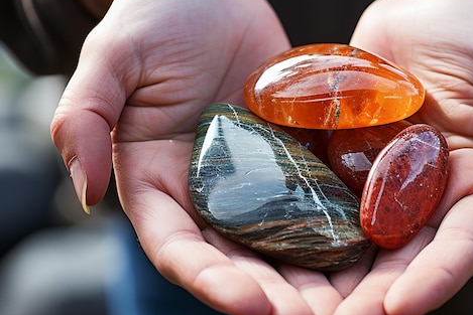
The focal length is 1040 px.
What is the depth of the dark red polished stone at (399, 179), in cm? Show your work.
Endpoints: (434, 127), (375, 244)
True size ≈ 4.2 cm
Size in pixels = √((434 - 375)² + (244 - 127)²) = 131 px
Depth = focal length × true size / size in pixels = 1040 × 4.2 / 131 = 33.3 cm
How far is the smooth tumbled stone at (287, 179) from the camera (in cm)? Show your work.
Endpoints: (194, 143), (369, 247)
True size ≈ 6.6 cm
Size in pixels = √((369 - 194)² + (247 - 143)²) = 204 px
Depth = focal length × true size / size in pixels = 1040 × 6.6 / 204 = 33.6 cm
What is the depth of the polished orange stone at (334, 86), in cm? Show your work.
Endpoints: (243, 90), (424, 88)
True size ≈ 6.3 cm
Size in pixels = √((424 - 243)² + (90 - 88)²) = 181 px
Depth = focal length × true size / size in pixels = 1040 × 6.3 / 181 = 36.2 cm
